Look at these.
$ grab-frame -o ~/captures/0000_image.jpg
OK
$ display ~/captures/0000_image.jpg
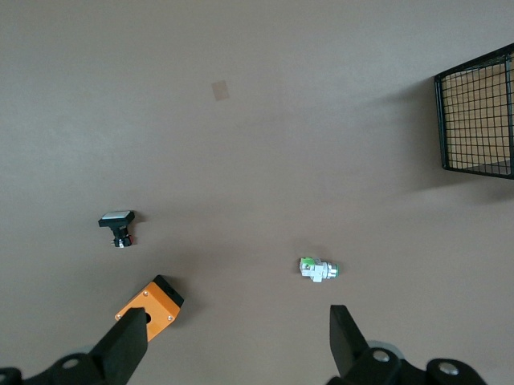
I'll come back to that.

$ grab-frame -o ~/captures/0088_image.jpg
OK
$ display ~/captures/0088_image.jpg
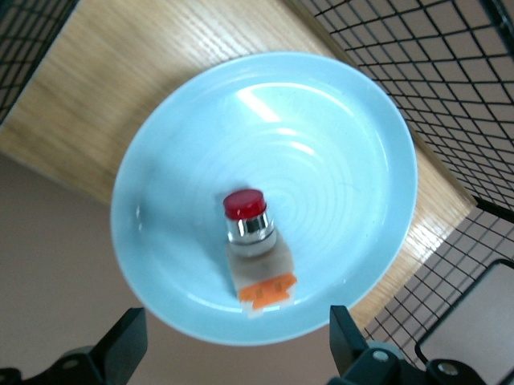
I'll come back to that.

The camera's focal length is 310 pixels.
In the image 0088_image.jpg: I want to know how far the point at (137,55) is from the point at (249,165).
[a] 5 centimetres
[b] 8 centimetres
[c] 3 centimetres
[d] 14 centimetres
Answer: b
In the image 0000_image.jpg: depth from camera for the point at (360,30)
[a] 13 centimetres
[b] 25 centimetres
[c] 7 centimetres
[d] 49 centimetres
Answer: d
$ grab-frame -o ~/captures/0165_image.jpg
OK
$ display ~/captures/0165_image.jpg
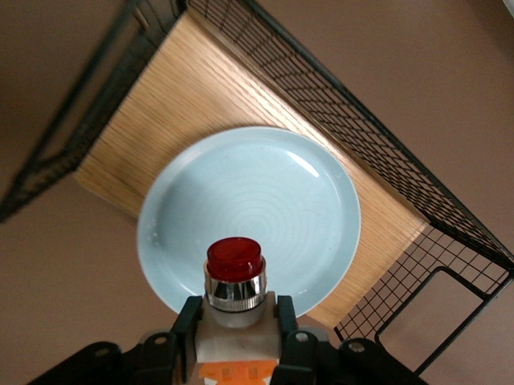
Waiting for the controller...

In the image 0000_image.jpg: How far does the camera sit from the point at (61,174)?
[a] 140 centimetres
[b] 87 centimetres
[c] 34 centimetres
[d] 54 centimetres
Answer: d
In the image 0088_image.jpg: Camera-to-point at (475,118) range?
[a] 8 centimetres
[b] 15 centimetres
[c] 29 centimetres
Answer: b
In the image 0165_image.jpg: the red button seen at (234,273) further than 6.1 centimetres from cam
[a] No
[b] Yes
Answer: b
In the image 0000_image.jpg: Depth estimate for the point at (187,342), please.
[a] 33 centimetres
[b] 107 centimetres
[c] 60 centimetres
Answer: c
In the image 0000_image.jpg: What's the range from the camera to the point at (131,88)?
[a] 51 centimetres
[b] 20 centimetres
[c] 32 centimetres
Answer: a
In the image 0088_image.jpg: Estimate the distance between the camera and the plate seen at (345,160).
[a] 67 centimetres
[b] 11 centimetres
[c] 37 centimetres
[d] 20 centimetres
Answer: d
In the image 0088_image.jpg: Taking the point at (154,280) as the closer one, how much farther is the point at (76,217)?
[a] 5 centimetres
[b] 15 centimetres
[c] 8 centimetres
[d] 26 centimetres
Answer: b
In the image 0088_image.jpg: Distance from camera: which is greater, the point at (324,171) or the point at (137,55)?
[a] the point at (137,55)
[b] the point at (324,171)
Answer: b
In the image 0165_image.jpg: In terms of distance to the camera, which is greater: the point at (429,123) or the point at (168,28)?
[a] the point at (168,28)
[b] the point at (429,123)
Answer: b
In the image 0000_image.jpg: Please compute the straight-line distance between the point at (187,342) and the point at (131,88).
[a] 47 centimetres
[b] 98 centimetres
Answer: a
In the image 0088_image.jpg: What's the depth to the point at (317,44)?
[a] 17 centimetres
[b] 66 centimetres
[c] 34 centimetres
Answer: a
